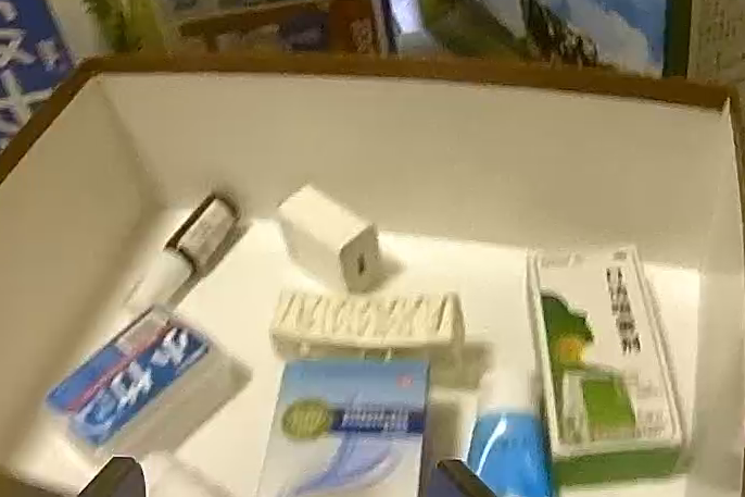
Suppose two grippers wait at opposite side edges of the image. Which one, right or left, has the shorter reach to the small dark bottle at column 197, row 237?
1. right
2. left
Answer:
2
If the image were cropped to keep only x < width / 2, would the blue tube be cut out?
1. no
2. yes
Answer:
2
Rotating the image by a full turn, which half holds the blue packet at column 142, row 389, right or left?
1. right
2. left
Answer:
2
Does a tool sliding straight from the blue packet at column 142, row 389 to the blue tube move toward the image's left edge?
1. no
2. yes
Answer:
1
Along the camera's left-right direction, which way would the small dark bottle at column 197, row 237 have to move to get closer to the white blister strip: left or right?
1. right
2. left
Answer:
1
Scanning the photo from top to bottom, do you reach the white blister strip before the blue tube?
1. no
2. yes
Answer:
2
